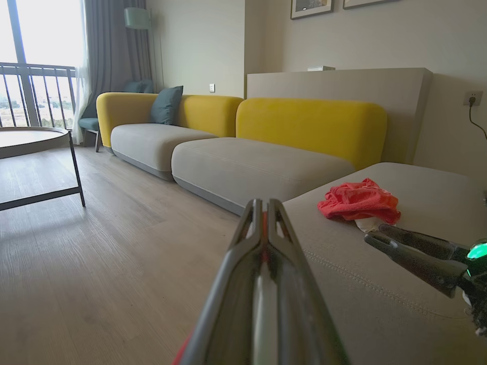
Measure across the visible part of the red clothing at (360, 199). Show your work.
Actual span ≈ 18.7 cm
Edges: (325, 196), (397, 203)
Span in pixels = √((397 - 325)² + (203 - 196)²) = 72 px
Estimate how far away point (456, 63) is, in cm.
142.4
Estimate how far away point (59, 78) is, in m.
2.707
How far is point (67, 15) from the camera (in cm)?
260.9
